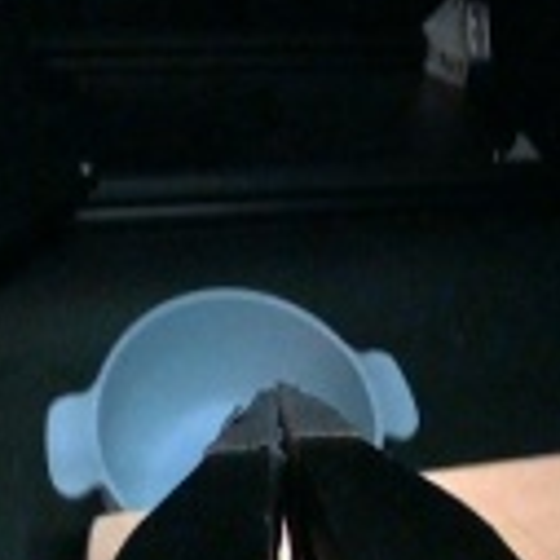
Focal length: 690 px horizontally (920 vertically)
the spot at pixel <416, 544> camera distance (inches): 3
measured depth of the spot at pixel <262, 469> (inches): 4
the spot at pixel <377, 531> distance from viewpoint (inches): 3
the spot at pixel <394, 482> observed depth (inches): 4
